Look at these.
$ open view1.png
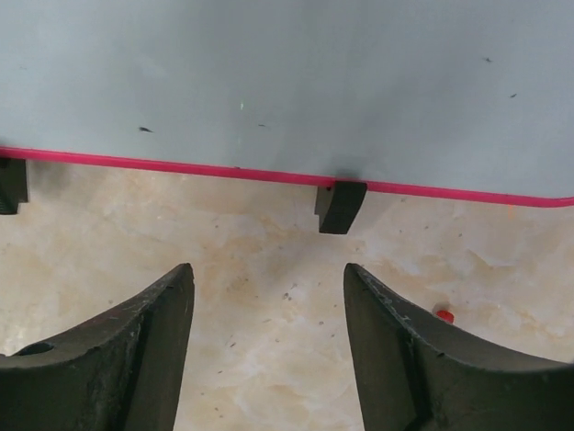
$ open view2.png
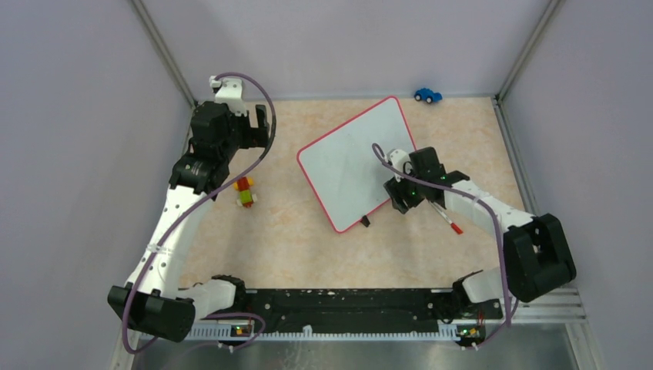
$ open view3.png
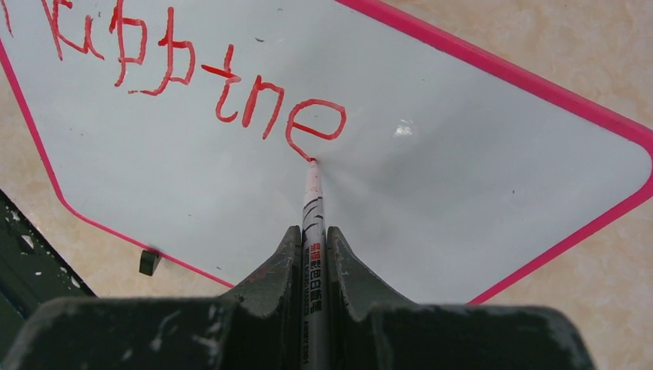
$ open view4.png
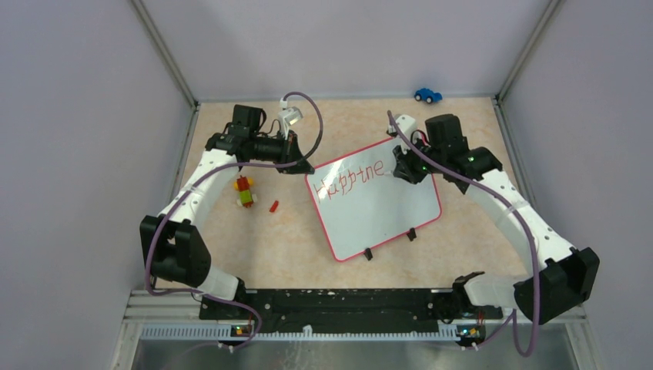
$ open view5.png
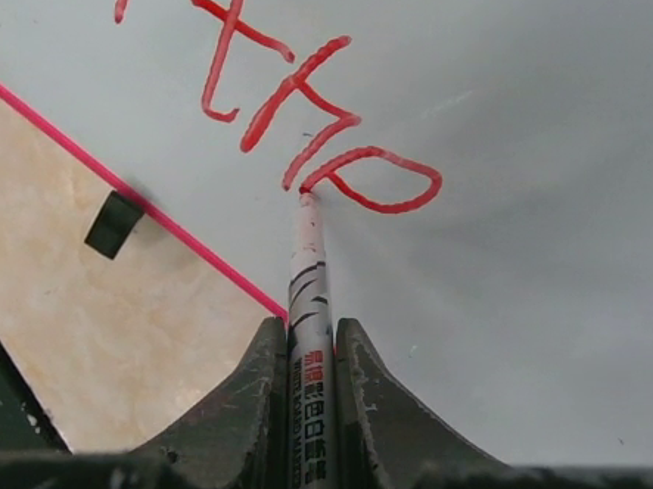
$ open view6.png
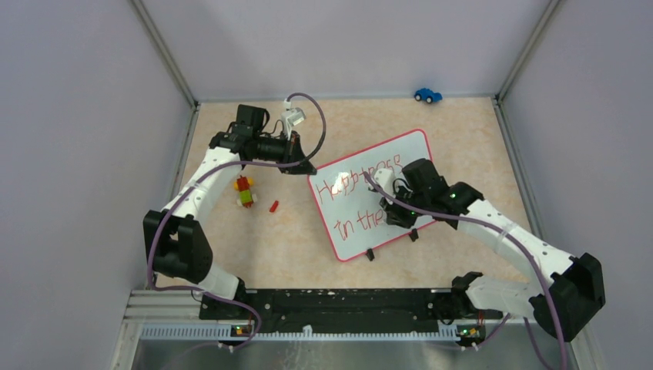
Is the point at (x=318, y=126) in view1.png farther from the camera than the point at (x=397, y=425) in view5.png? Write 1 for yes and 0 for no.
1
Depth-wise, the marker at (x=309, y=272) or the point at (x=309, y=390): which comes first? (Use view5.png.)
point at (x=309, y=390)
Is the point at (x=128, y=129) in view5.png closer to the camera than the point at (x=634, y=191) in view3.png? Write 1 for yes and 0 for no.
0
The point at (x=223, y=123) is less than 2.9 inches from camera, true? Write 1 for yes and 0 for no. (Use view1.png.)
0
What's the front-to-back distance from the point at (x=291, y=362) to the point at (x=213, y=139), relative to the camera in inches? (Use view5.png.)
3
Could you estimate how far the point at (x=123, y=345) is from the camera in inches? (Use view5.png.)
11
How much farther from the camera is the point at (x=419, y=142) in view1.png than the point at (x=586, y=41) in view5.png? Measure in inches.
1
